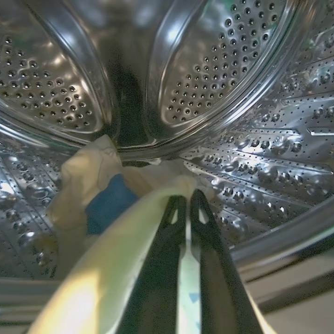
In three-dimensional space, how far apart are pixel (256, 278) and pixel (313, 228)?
Approximately 0.052 m
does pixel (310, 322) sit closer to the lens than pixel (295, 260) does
Yep
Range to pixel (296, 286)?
Approximately 0.133 m
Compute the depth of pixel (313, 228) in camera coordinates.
Approximately 0.137 m
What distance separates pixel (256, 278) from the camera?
Approximately 0.152 m
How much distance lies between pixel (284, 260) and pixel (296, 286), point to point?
Approximately 0.017 m
